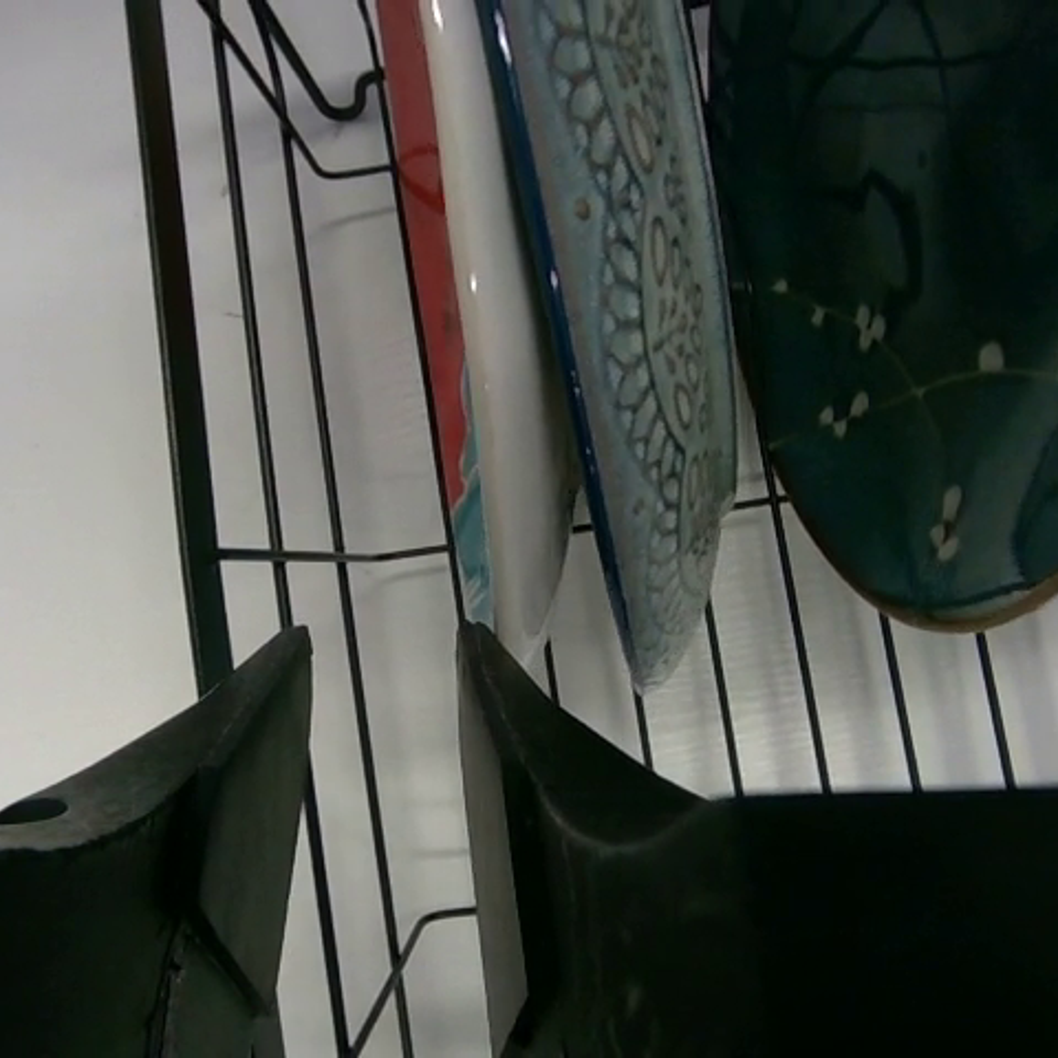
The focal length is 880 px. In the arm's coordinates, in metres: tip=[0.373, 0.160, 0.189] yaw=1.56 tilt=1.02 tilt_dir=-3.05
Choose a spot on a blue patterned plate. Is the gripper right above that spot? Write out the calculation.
Blue patterned plate: at (594, 76)
Going straight down, the gripper lands at: (473, 650)
Offset right in the image ~ 0.036 m
Offset up in the image ~ 0.063 m
Image right, in the arm's axes = (cos(yaw), sin(yaw)) = (cos(1.56), sin(1.56)) = (0.011, 1.000)
Image up, in the arm's axes = (-sin(yaw), cos(yaw)) = (-1.000, 0.011)
Move = offset right * image right + offset up * image up = 0.036 * (0.011, 1.000) + 0.063 * (-1.000, 0.011) = (-0.063, 0.037) m
New position = tip + move = (0.373, 0.160) + (-0.063, 0.037) = (0.310, 0.197) m
Length of the move = sqrt((-0.063)**2 + 0.037**2) = 0.073 m
Lined up (within 0.02 m)? 0.073 >= 0.02, so no
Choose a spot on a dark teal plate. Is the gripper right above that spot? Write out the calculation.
Dark teal plate: at (918, 148)
Going straight down, the gripper lands at: (473, 650)
Offset right in the image ~ 0.111 m
Offset up in the image ~ 0.106 m
Image right, in the arm's axes = (cos(yaw), sin(yaw)) = (cos(1.56), sin(1.56)) = (0.011, 1.000)
Image up, in the arm's axes = (-sin(yaw), cos(yaw)) = (-1.000, 0.011)
Move = offset right * image right + offset up * image up = 0.111 * (0.011, 1.000) + 0.106 * (-1.000, 0.011) = (-0.105, 0.112) m
New position = tip + move = (0.373, 0.160) + (-0.105, 0.112) = (0.268, 0.272) m
Length of the move = sqrt((-0.105)**2 + 0.112**2) = 0.154 m
Lined up (within 0.02 m)? 0.154 >= 0.02, so no
